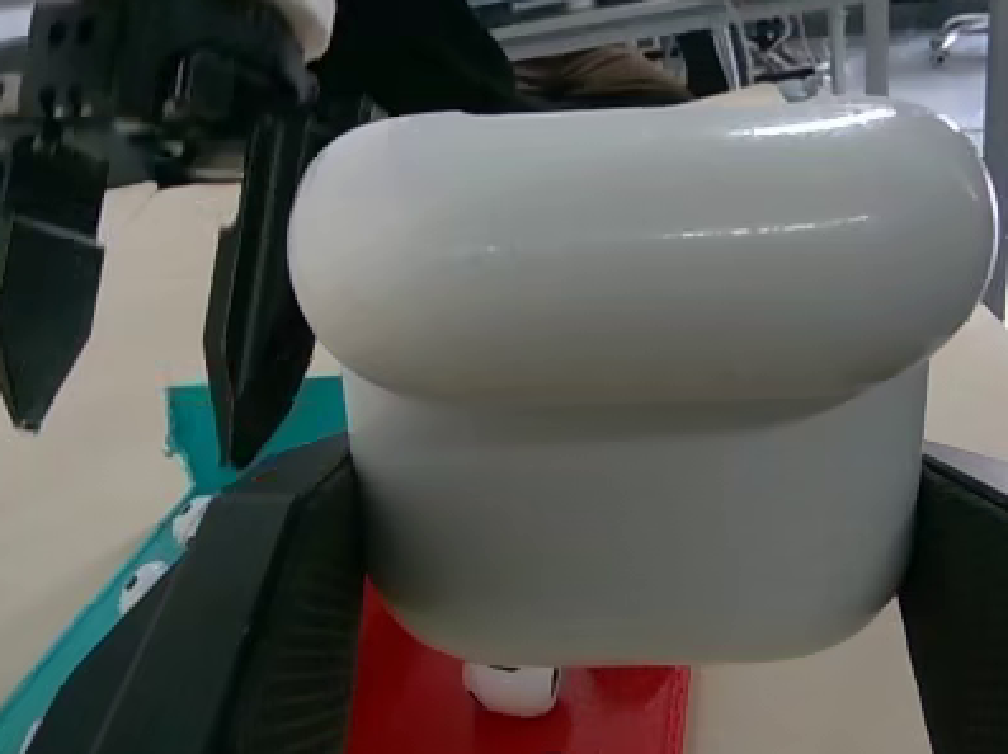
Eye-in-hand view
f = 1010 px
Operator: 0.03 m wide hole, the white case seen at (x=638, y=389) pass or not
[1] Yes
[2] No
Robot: [2] No
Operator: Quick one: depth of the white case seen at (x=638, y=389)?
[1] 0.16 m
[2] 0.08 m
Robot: [2] 0.08 m
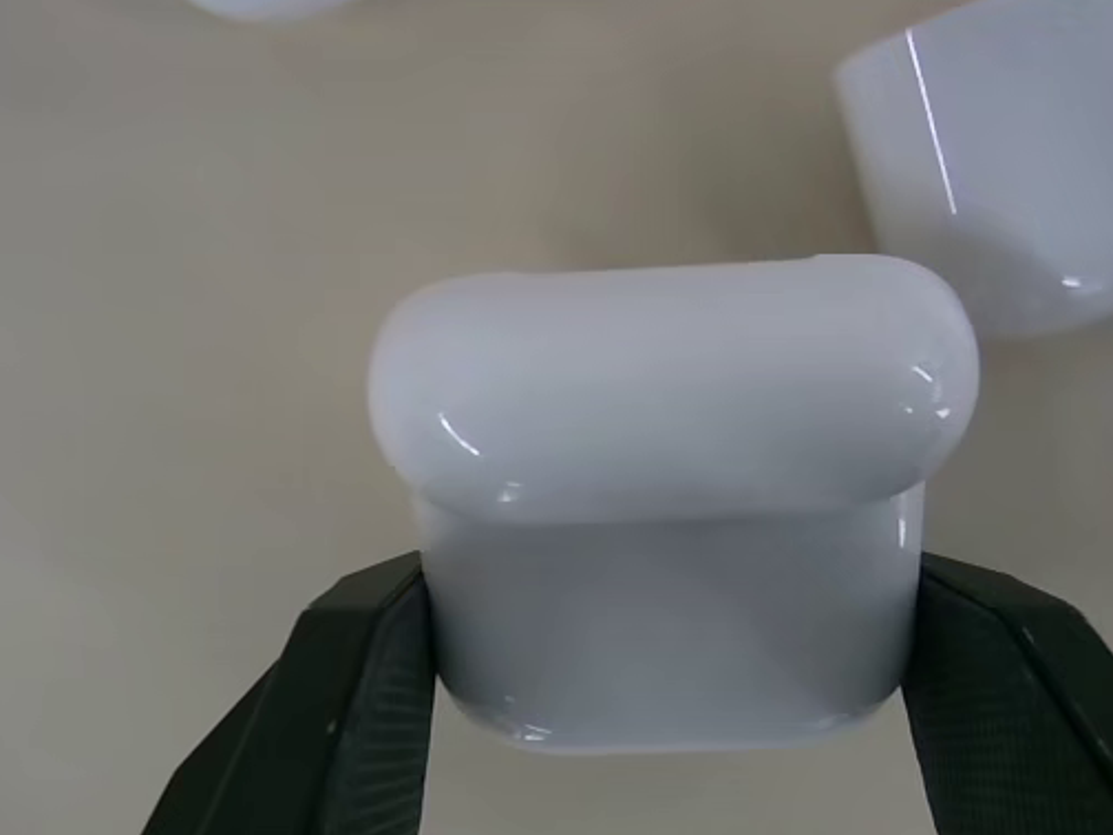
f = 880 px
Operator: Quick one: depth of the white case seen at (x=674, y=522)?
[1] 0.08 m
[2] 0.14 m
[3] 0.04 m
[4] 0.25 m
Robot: [1] 0.08 m
